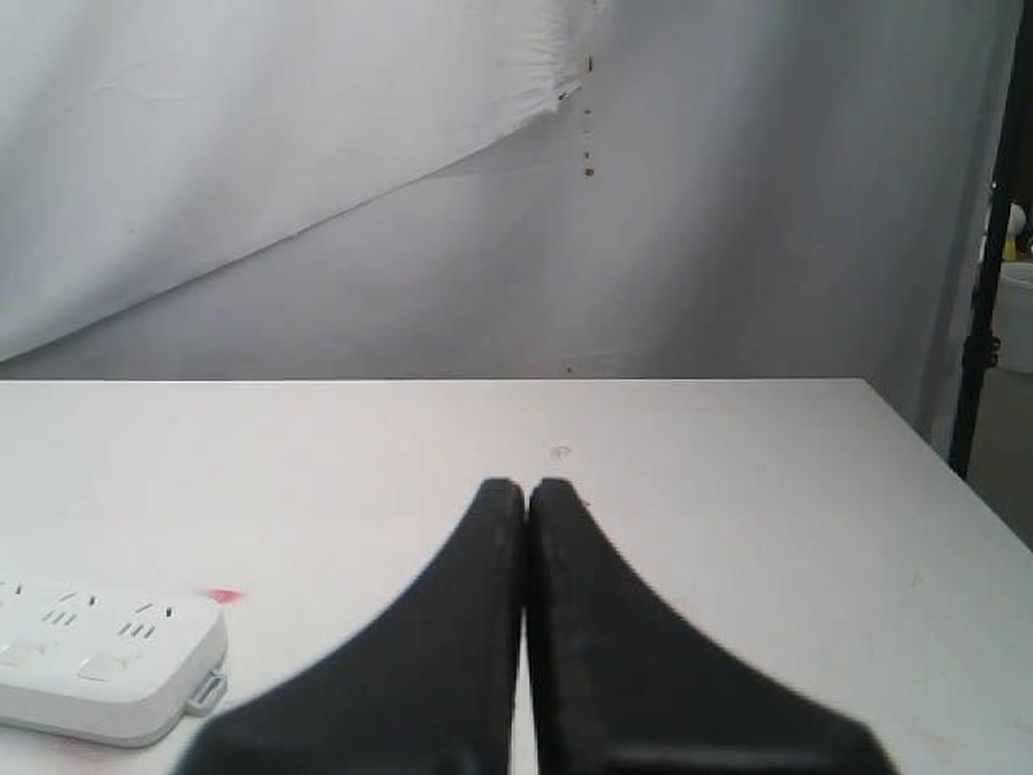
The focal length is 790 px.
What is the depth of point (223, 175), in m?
0.859
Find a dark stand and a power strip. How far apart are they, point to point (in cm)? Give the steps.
Dark stand: pixel (990, 263), depth ~ 77.9 cm
Power strip: pixel (104, 654), depth ~ 36.2 cm
Gap in the image plane ~ 68.3 cm
Depth gap = 77.9 - 36.2 = 41.7 cm
Distance = sqrt(gap in the image plane**2 + depth gap**2) = sqrt(68.3**2 + 41.7**2) = 80.0 cm
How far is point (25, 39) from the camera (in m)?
0.789
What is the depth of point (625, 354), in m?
0.945
